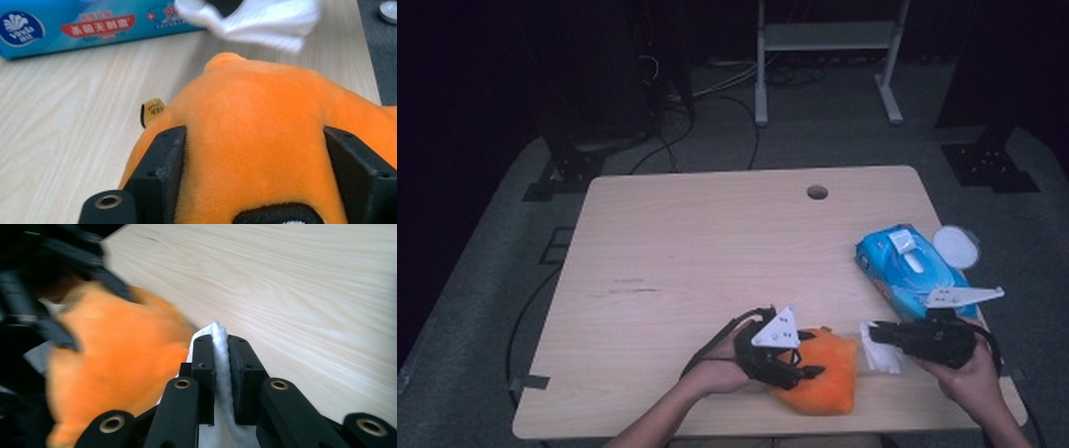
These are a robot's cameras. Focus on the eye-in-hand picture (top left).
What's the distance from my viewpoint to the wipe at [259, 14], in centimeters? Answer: 15.6 centimeters.
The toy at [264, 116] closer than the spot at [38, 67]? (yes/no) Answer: Yes.
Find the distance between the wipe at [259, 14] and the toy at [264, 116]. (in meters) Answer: 0.082 meters.
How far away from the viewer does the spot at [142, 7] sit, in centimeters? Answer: 25.9 centimeters.
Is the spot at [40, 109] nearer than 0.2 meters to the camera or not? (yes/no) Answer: No.
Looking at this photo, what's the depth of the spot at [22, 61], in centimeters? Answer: 28.3 centimeters.
